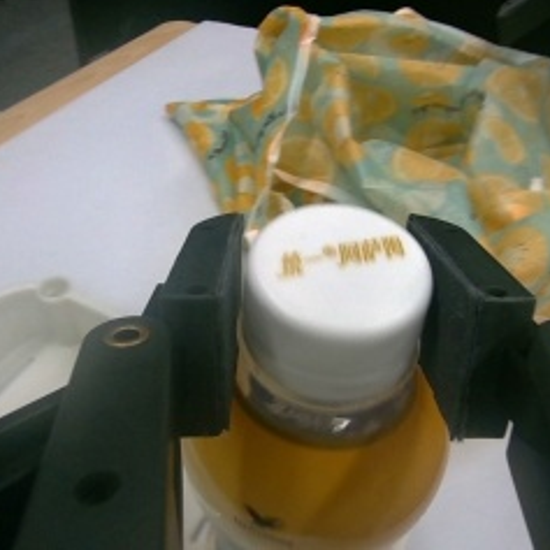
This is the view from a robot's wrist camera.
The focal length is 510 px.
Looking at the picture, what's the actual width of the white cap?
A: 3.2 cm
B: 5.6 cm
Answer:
A
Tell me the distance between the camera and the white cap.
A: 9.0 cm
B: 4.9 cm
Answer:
A
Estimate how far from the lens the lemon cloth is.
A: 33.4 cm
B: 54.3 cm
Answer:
A
